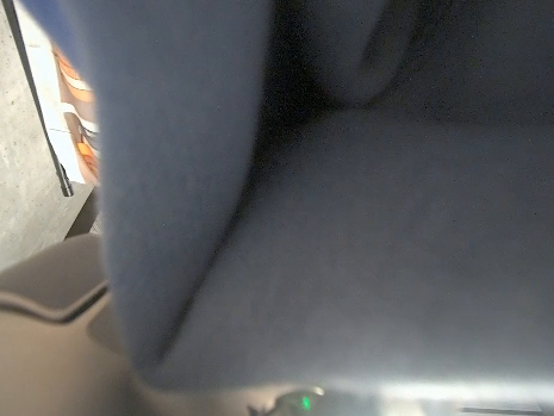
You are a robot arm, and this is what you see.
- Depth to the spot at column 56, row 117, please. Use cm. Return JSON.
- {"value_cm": 48.4}
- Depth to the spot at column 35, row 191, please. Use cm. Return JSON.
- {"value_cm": 88.4}
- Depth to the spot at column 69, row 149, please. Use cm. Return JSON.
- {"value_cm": 52.7}
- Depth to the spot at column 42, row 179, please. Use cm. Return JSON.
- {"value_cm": 91.1}
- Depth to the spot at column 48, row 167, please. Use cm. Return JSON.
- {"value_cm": 93.2}
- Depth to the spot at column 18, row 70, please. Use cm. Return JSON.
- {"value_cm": 69.7}
